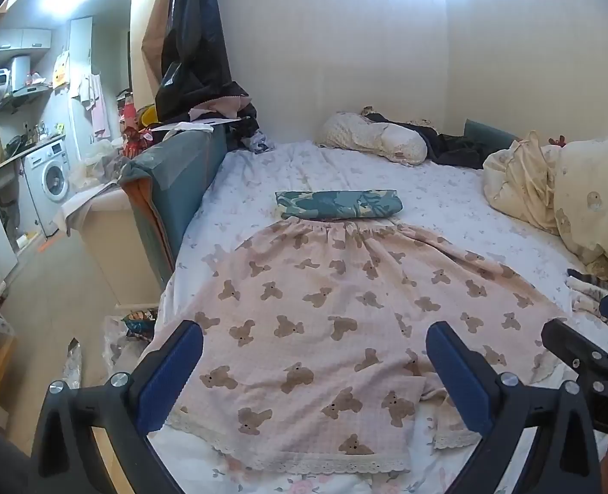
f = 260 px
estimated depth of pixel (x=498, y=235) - 55.4 centimeters
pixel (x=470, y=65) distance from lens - 109.7 centimeters
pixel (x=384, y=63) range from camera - 128.8 centimeters
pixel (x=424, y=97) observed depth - 142.7 centimeters
